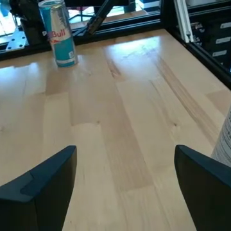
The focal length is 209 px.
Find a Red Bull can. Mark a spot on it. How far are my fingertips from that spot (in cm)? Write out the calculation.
Where the fingertips would meet: at (123, 154), depth ≈ 11.0 cm
Red Bull can: at (59, 33), depth ≈ 42.8 cm
Forward = object depth - fingertip depth = 42.8 - 11.0 = 31.8 cm
Right of the fingertips ≈ -10.2 cm
Down from the fingertips ≈ -19.3 cm
Distance = sqrt(forward^2 + right^2 + down^2) = sqrt(31.8^2 + (-10.2)^2 + (-19.3)^2) = 38.6 cm
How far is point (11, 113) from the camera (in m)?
0.38
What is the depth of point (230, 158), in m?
0.13
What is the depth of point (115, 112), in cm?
35.0
